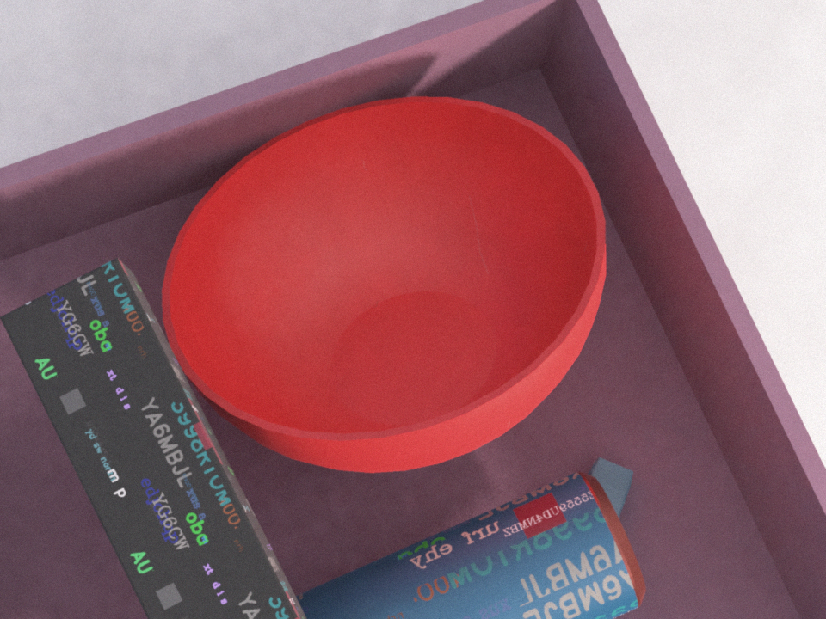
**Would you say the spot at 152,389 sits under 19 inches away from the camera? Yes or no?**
No

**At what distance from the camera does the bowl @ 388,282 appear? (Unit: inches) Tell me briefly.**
It's roughly 29.8 inches from the lens.

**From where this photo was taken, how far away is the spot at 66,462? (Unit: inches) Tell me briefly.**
Close to 28.6 inches.

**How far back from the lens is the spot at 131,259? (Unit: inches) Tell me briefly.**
It's roughly 29.6 inches from the lens.

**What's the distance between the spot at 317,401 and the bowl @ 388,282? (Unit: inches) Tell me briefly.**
Approximately 2.4 inches.

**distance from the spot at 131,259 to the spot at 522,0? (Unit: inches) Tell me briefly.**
Straight line: 7.2 inches.

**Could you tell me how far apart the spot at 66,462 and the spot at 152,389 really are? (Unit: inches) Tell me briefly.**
About 4.2 inches.

